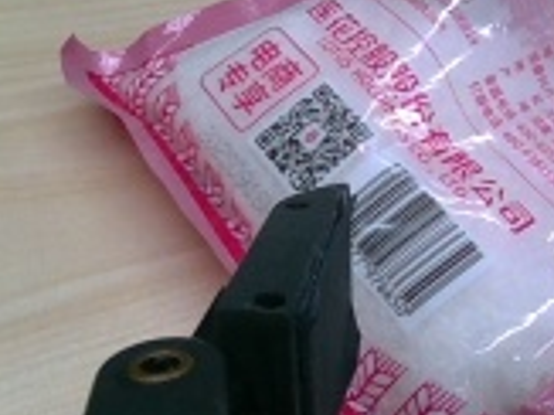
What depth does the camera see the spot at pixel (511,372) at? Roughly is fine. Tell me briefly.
Somewhere near 14 cm.

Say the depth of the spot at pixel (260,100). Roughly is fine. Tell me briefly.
Roughly 18 cm from the viewpoint.

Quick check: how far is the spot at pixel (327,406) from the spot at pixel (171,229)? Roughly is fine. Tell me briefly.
Straight line: 11 cm.

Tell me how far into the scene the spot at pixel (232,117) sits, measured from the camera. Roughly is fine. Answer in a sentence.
That's 18 cm.

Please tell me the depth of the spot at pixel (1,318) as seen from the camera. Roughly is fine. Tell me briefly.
Depth: 18 cm.

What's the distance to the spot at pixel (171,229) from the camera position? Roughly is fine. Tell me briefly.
Looks like 19 cm.

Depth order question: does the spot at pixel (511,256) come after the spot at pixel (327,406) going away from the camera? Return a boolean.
true

